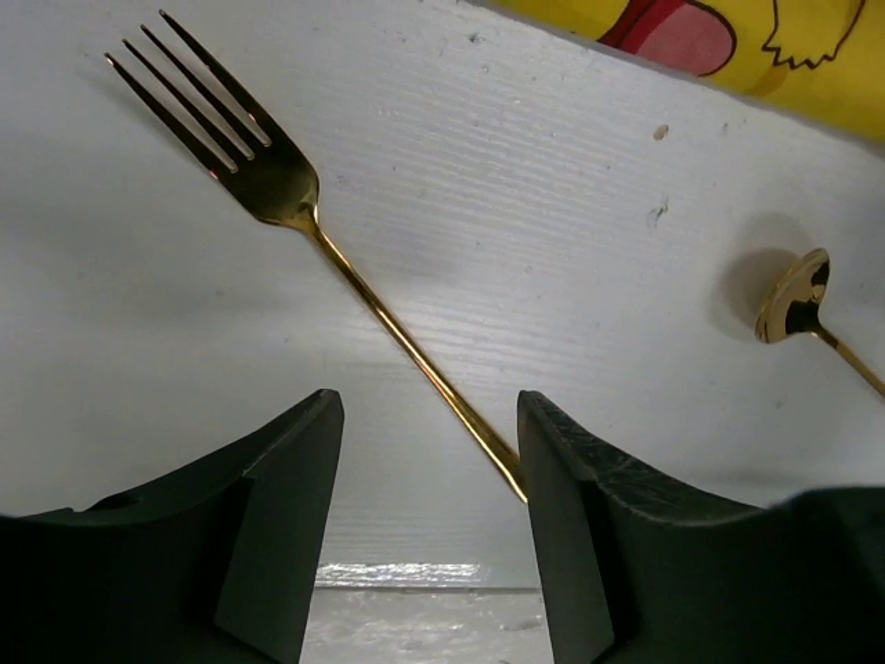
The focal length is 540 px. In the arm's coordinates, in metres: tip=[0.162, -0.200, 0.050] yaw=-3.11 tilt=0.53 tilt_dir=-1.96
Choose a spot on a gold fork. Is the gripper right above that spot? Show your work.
Gold fork: at (268, 176)
Spot straight below the gripper: (400, 337)
Offset right in the picture ≈ -0.036 m
Offset up in the picture ≈ 0.056 m
Picture right, in the arm's axes = (cos(yaw), sin(yaw)) = (cos(-3.11), sin(-3.11)) = (-1.000, -0.032)
Picture up, in the arm's axes = (-sin(yaw), cos(yaw)) = (0.032, -1.000)
Move = offset right × picture right + offset up × picture up = -0.036 × (-1.000, -0.032) + 0.056 × (0.032, -1.000) = (0.038, -0.055) m
New position = tip + move = (0.162, -0.200) + (0.038, -0.055) = (0.200, -0.255) m
Length of the move = √(0.038² + (-0.055)²) = 0.067 m
Lined up (within 0.02 m)? 0.067 ≥ 0.02, so no
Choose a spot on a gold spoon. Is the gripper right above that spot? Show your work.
Gold spoon: at (788, 314)
Spot straight below the gripper: (400, 337)
Offset right in the picture ≈ 0.146 m
Offset up in the picture ≈ 0.001 m
Picture right, in the arm's axes = (cos(yaw), sin(yaw)) = (cos(-3.11), sin(-3.11)) = (-1.000, -0.032)
Picture up, in the arm's axes = (-sin(yaw), cos(yaw)) = (0.032, -1.000)
Move = offset right × picture right + offset up × picture up = 0.146 × (-1.000, -0.032) + 0.001 × (0.032, -1.000) = (-0.146, -0.006) m
New position = tip + move = (0.162, -0.200) + (-0.146, -0.006) = (0.016, -0.206) m
Length of the move = √((-0.146)² + (-0.006)²) = 0.146 m
Lined up (within 0.02 m)? 0.146 ≥ 0.02, so no
